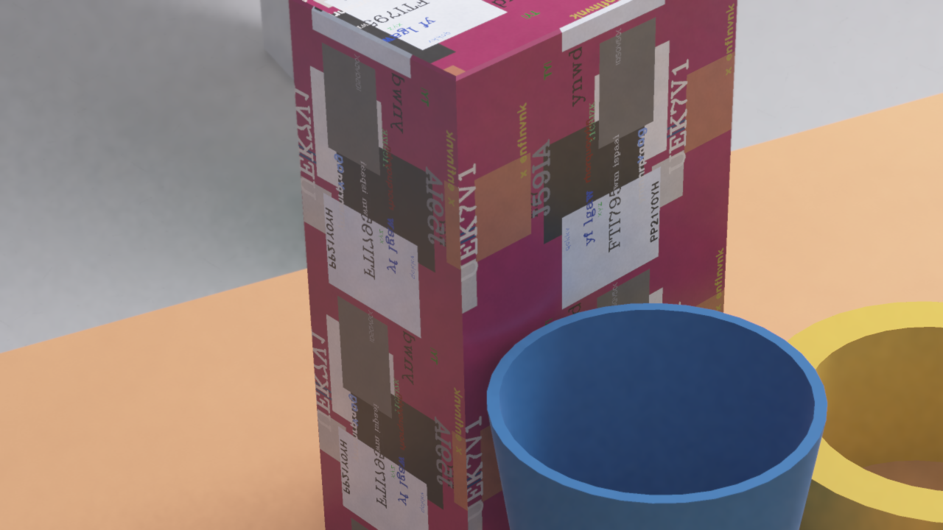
shallower of the point at 480,258 and the point at 104,154: the point at 480,258
farther from camera (the point at 414,92 vs the point at 101,27): the point at 101,27
farther-by the point at 219,332 vs the point at 599,383: 15.2 centimeters
sensor-to-point at 590,401 distance: 61.4 centimeters
distance between the point at 104,154 and the point at 414,92: 170.5 centimeters
